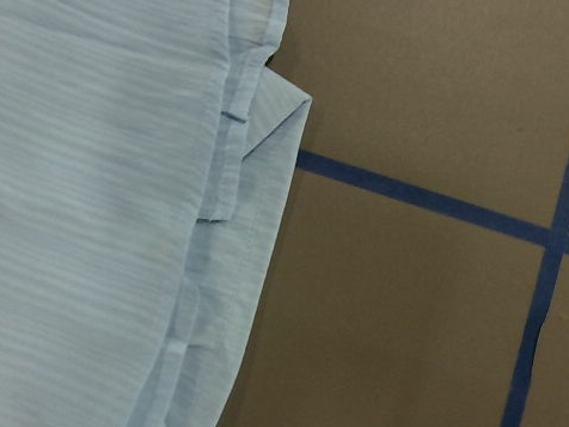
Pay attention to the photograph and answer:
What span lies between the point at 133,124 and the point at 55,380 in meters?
0.12

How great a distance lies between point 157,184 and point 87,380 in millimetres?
96

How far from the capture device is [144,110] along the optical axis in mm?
272

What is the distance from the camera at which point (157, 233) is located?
0.888ft

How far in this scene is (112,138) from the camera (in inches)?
10.80

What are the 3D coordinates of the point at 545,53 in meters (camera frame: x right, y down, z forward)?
(0.140, -0.086, 0.284)

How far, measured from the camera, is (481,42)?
0.28 meters

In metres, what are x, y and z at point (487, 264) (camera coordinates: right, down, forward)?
(0.102, 0.026, 0.276)

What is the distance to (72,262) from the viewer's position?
27.0 cm

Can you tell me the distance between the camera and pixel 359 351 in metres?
0.27

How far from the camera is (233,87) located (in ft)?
0.89

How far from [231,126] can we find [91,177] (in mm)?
72

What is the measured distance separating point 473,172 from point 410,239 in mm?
48

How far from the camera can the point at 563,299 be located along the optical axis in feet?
0.90

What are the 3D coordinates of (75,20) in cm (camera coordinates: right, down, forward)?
(-10.3, -9.5, 27.4)

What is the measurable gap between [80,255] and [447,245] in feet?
0.59

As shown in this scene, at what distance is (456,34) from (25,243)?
0.24 meters

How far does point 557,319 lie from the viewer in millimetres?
274
